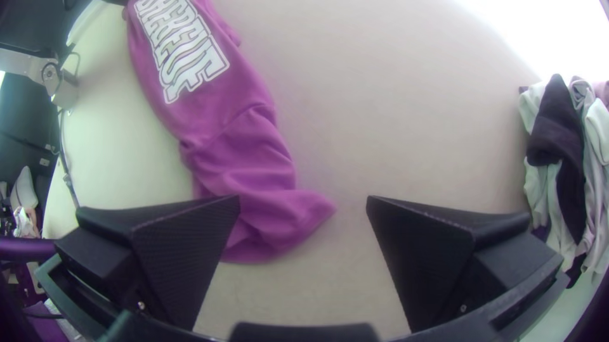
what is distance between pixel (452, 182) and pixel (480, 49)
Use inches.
9.3 inches
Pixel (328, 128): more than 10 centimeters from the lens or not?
Yep
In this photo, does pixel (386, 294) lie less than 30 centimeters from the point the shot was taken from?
Yep
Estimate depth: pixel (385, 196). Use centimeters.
19.7 centimeters
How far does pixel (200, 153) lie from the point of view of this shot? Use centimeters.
18.5 centimeters
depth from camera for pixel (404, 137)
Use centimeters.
21.0 centimeters
